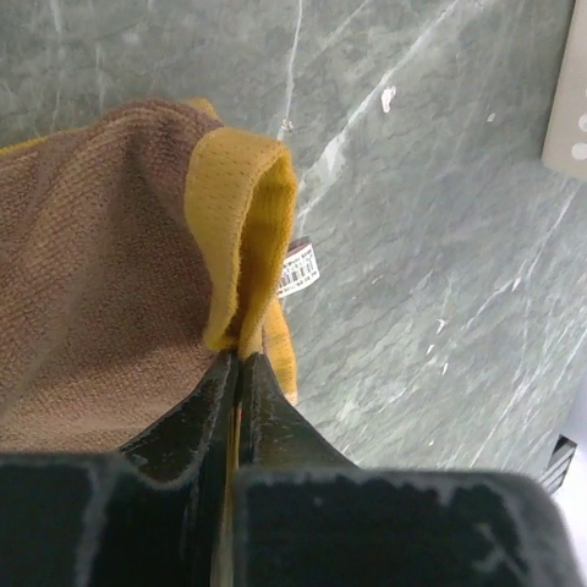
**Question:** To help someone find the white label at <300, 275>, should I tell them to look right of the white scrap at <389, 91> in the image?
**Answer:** no

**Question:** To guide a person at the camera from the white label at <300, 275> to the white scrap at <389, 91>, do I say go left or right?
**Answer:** right

